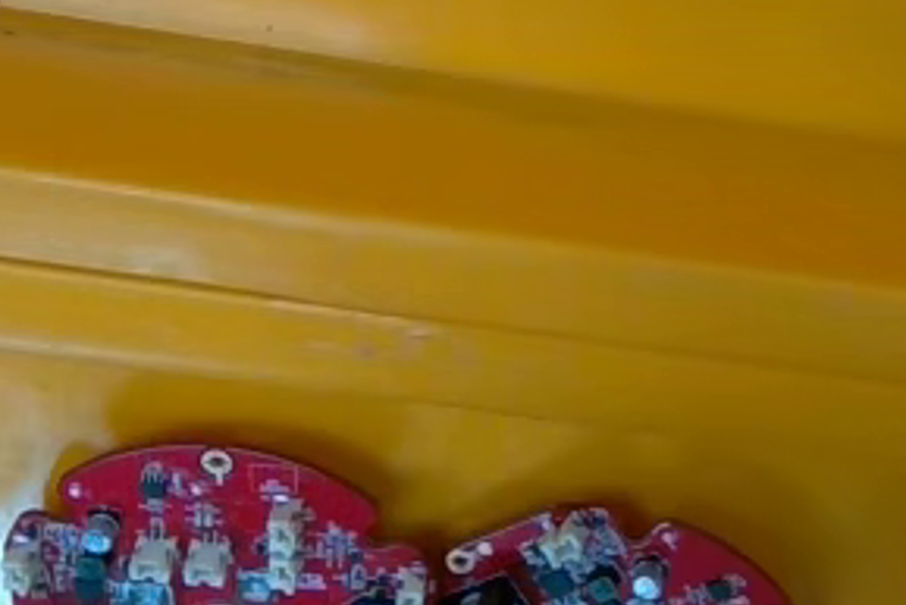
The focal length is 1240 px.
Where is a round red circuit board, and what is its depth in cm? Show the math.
Position in the image: (202, 565)
Endpoints: (15, 594), (421, 559)
Apparent size = sqrt((421 - 15)^2 + (594 - 559)^2) = 408 px
Actual size: about 8.6 cm
Distance = focal length * actual size / apparent size = 1240 * 8.6 / 408 = 26.1 cm
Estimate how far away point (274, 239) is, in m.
0.174
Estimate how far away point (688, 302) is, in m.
0.179
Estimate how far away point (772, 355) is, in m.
0.183
